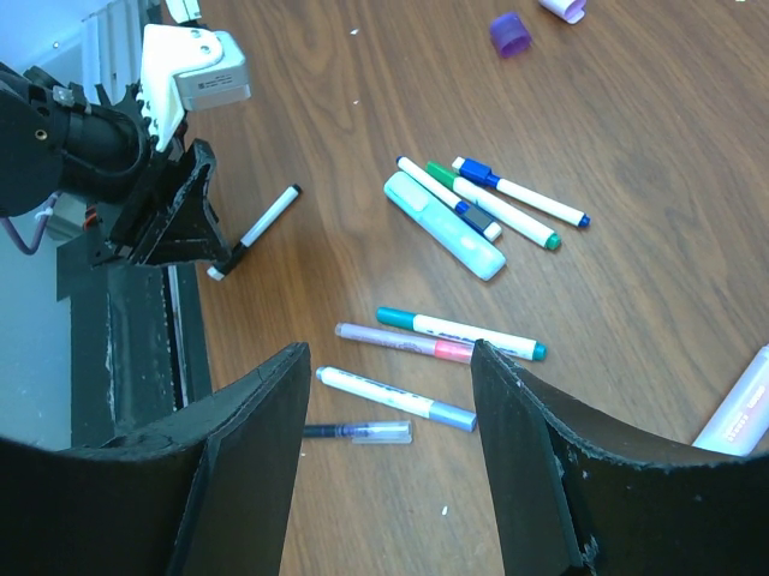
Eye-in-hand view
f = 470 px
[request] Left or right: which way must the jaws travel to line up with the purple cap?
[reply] right
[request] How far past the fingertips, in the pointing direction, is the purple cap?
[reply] 12.8 inches
